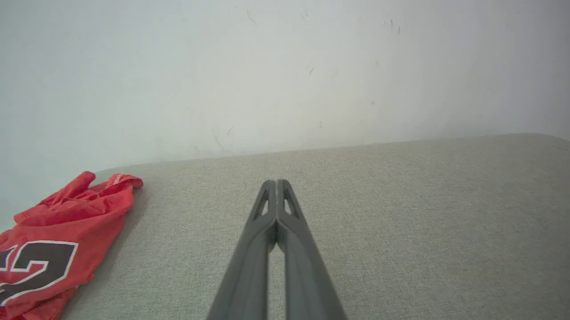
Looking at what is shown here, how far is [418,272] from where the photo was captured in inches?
8.20

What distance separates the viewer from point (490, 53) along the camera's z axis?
48.3 cm

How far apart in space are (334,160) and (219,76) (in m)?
0.304

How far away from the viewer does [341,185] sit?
0.325 m

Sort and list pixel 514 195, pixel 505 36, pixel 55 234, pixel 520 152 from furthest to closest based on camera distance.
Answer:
pixel 505 36 → pixel 520 152 → pixel 514 195 → pixel 55 234

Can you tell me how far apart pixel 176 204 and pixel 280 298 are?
200 millimetres

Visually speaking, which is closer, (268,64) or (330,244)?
(330,244)

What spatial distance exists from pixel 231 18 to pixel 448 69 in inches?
19.47

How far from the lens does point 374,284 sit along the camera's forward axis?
0.664ft

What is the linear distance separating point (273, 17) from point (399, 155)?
1.161ft

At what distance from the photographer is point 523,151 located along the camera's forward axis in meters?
0.399

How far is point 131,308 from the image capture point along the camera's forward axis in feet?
0.651

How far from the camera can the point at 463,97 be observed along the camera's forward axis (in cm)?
54.2

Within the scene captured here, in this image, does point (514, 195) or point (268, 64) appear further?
point (268, 64)

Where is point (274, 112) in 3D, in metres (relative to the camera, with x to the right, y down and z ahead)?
(-0.021, -0.103, 0.534)

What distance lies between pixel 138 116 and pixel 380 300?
584mm

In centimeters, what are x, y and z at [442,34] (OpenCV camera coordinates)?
(34.1, -26.0, 45.5)

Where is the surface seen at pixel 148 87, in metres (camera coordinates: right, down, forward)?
(-0.298, -0.151, 0.480)

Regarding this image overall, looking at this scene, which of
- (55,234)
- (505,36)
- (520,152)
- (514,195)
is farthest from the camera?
(505,36)

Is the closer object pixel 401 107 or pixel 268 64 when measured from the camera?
pixel 268 64

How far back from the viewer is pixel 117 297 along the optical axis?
207mm

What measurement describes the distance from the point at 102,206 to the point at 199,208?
0.388 ft

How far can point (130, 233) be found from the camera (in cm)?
27.4
